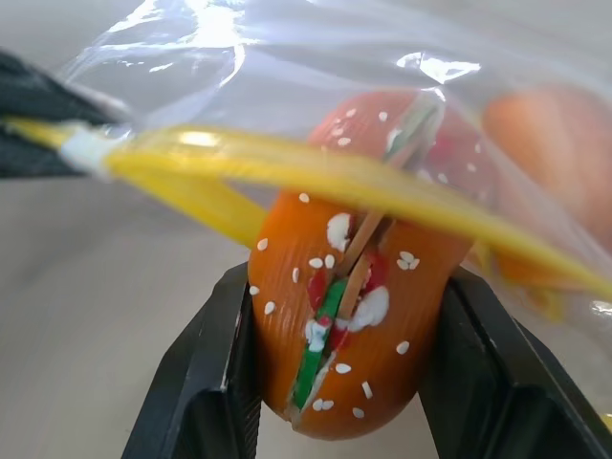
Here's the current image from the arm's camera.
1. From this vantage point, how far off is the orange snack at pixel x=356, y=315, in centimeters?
Its depth is about 6.0 centimeters.
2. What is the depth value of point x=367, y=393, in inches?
Estimated at 2.4 inches.
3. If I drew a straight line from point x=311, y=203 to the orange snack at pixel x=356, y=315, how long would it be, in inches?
Roughly 0.8 inches.
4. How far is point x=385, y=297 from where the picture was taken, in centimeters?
6.0 centimeters from the camera.
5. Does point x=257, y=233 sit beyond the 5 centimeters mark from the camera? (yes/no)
Yes
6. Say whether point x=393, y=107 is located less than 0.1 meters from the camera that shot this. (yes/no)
Yes
